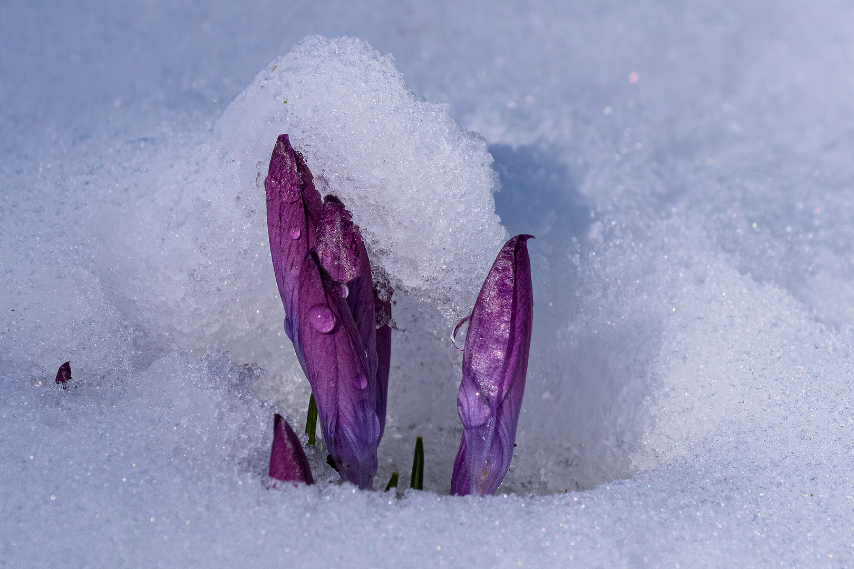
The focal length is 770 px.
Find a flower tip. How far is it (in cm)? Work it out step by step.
Location: (288, 454)
Endpoints: (275, 414), (296, 481)
Apparent span = √((296 − 275)² + (481 − 414)²) = 70 px
Physical span ≈ 1.0 cm
Distance from the camera = focal length × physical span ÷ apparent span = 770 × 1.0 ÷ 70 = 11.0 cm
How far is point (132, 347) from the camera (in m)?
0.149
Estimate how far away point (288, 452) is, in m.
0.109
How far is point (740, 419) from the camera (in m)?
0.136
